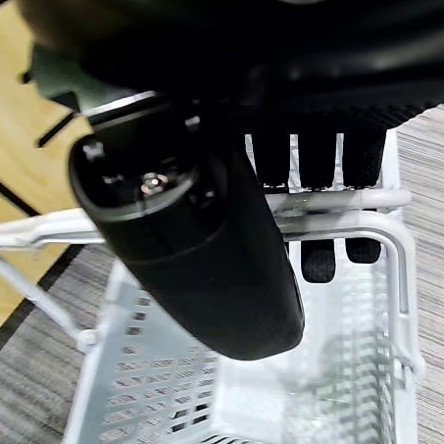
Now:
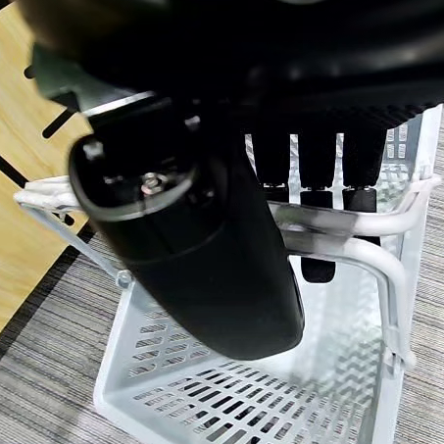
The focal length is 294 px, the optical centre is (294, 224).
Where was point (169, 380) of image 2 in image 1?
out of view
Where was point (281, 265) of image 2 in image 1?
on the gripper
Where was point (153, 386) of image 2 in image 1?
out of view
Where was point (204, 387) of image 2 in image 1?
out of view
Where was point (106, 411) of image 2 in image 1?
out of view
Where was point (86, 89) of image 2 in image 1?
on the gripper
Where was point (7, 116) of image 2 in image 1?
out of view
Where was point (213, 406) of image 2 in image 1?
out of view
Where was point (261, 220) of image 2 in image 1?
on the gripper
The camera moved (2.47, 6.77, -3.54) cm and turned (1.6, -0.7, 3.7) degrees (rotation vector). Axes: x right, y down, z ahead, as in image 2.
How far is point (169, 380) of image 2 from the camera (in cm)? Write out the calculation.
Match in image 1: out of view, so can't triangulate
Depth by eye ≈ 31.1 cm
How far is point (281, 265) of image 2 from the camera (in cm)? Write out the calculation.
Match in image 1: it moves with the camera, so can't triangulate
Depth by eye ≈ 7.2 cm
